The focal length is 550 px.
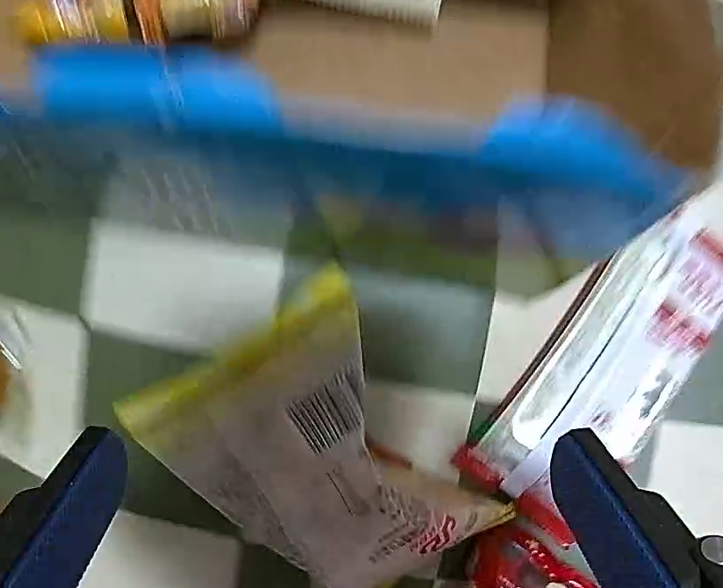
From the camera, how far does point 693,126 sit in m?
0.105

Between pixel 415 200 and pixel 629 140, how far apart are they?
0.207 feet

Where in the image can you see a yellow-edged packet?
(297, 433)

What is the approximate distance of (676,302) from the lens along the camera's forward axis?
0.652 ft

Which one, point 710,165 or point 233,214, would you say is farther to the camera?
point 233,214

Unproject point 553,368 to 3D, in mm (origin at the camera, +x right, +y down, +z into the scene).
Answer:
(73, 28, 201)

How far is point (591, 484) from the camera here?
0.089 m

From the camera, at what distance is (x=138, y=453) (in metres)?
0.206

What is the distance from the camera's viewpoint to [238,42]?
22.0 cm

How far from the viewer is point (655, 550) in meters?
0.068

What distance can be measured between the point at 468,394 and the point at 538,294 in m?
0.046

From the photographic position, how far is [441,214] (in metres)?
0.136

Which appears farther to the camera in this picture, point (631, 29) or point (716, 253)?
point (716, 253)

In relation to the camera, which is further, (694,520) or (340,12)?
(340,12)

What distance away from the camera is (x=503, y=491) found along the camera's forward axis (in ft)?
0.634

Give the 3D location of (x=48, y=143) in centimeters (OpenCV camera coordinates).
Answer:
(-8.2, -3.9, 12.4)

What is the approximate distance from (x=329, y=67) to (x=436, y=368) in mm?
130

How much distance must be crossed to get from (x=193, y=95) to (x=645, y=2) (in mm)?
131
